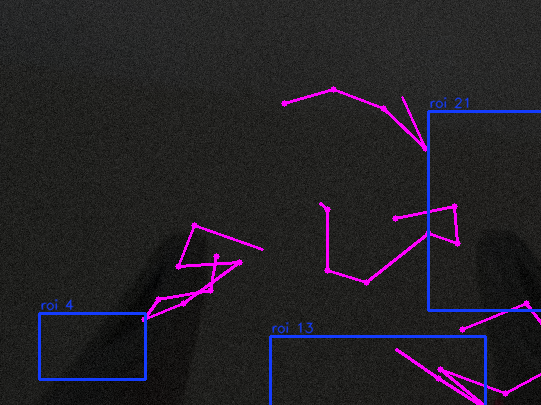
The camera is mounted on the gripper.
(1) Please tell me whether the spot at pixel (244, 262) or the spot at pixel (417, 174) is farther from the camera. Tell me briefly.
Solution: Probably the spot at pixel (417, 174).
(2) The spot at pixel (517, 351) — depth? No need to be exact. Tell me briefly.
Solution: Roughly 8 centimetres from the viewpoint.
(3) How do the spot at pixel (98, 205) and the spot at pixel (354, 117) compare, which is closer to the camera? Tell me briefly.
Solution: Looks like the spot at pixel (98, 205).
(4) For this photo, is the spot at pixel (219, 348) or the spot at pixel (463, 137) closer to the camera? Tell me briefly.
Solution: The spot at pixel (219, 348) is closest.
